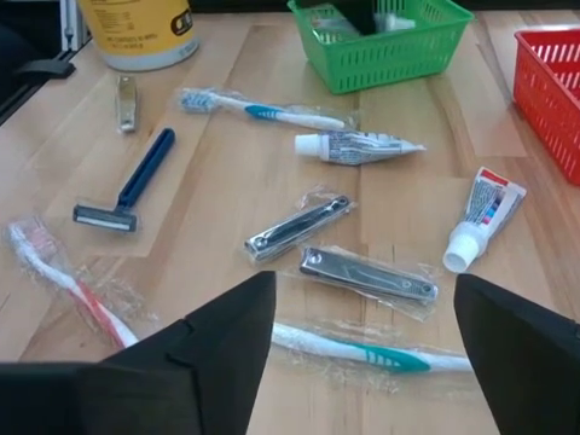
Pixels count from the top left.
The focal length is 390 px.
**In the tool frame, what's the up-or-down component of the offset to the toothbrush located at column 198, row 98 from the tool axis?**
33 mm up

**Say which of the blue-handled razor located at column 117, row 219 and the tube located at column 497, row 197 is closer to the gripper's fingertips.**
The tube

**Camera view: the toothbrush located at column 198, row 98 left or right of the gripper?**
Left

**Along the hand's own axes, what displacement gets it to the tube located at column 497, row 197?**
97 mm right, 22 mm down, 155 mm forward

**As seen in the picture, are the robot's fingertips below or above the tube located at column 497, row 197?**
Below

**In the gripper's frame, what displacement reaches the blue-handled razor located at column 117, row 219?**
156 mm left, 35 mm down, 146 mm forward

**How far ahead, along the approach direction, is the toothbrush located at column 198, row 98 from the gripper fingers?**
290 mm

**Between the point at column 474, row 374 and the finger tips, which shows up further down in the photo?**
The point at column 474, row 374

